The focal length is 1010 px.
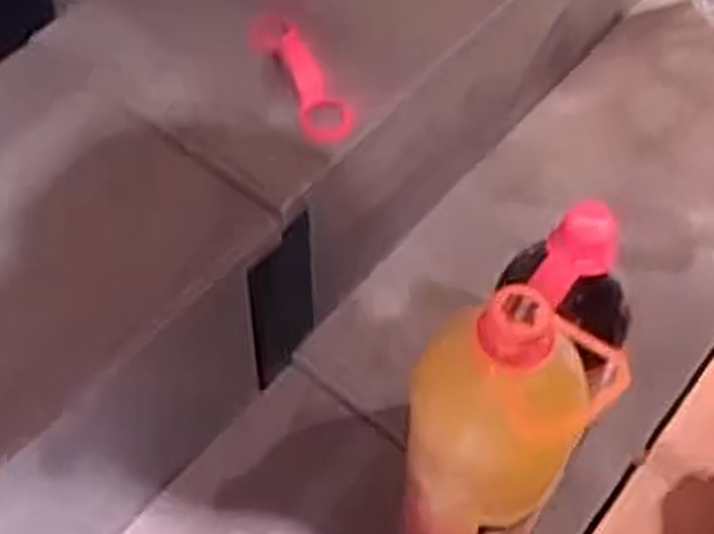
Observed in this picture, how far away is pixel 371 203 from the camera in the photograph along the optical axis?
0.82 meters

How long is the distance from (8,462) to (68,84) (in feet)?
0.94

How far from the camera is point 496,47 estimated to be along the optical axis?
0.83 metres

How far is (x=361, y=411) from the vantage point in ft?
2.69

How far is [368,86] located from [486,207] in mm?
237

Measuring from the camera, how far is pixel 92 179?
70.3 cm

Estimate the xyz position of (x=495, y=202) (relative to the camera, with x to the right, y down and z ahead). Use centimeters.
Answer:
(13.1, -6.2, 96.1)

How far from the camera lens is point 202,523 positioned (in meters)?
0.77

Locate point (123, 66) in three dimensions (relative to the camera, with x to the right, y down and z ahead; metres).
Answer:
(-0.174, -0.150, 0.743)

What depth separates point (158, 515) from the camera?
76.4 centimetres

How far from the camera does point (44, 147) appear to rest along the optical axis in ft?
2.43

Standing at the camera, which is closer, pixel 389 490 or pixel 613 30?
pixel 389 490

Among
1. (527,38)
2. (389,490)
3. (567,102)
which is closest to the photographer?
(389,490)

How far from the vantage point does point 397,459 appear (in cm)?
80.8

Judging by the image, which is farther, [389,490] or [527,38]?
[527,38]

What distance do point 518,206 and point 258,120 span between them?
1.062 ft

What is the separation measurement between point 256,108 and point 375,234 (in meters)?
0.17

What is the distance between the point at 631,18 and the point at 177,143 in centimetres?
59.5

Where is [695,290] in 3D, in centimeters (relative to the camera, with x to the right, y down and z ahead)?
(30.2, 2.0, 90.9)

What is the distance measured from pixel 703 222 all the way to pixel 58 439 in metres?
0.62

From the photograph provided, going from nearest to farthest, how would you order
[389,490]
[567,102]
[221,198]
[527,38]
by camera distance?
[221,198] < [389,490] < [527,38] < [567,102]

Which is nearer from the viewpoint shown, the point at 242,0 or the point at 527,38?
the point at 527,38

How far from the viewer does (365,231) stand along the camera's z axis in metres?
0.84
